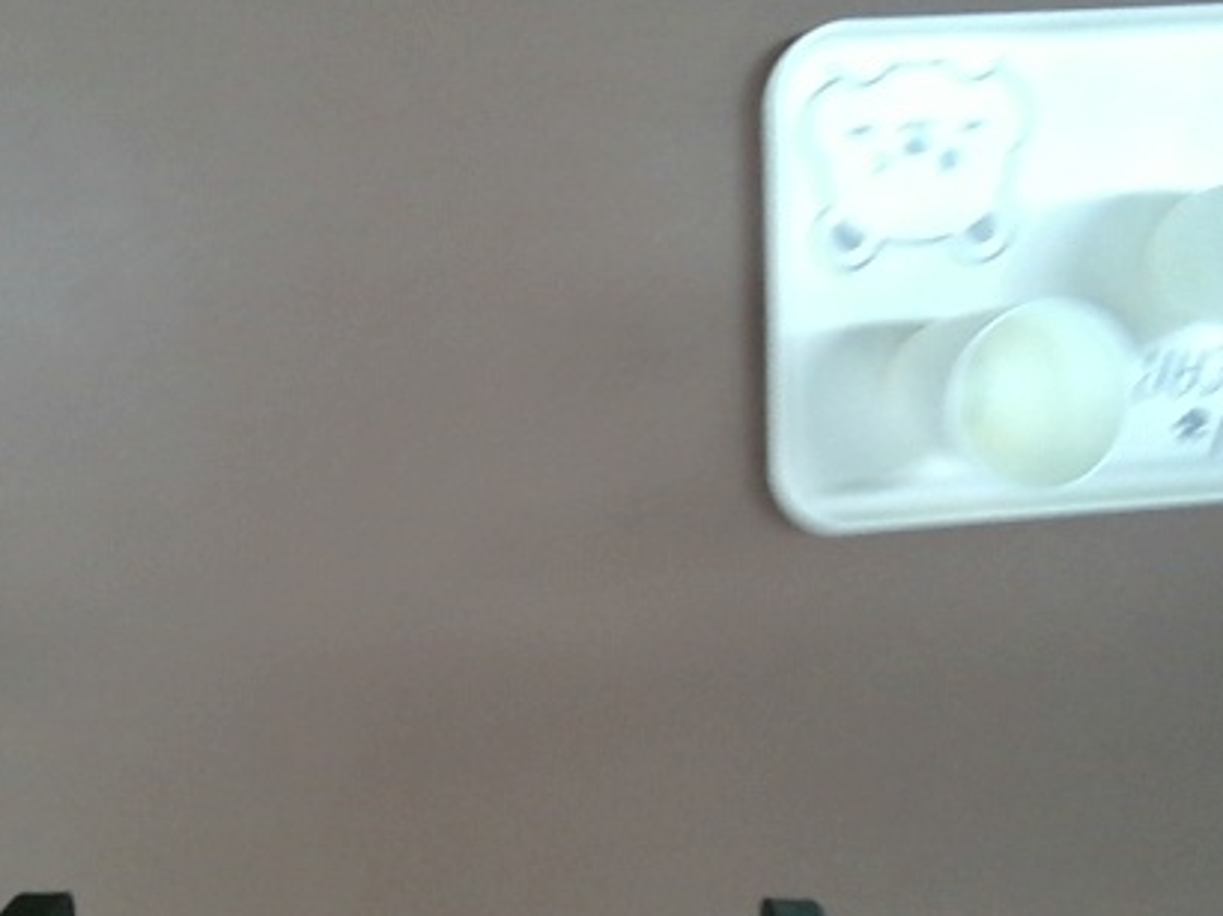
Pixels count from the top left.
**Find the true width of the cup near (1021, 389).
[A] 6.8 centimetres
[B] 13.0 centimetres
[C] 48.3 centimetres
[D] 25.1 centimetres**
[A] 6.8 centimetres

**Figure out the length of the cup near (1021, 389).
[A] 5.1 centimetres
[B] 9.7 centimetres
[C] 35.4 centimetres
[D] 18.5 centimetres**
[B] 9.7 centimetres

